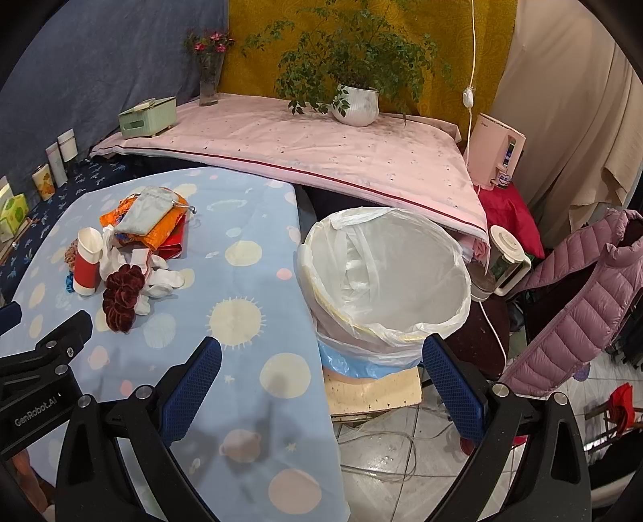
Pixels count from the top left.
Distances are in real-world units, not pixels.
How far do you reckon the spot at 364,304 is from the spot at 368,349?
Best guess: 0.270 m.
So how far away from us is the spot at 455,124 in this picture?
Approximately 0.750 m.
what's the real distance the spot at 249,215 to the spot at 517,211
roughly 0.809 m
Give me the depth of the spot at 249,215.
Approximately 0.392 m.
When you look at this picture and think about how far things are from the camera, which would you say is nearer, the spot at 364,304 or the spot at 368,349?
The spot at 368,349 sits closer.
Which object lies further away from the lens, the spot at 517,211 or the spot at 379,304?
The spot at 517,211, it's more distant.
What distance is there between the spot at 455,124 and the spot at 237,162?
About 0.826 m, straight-line.
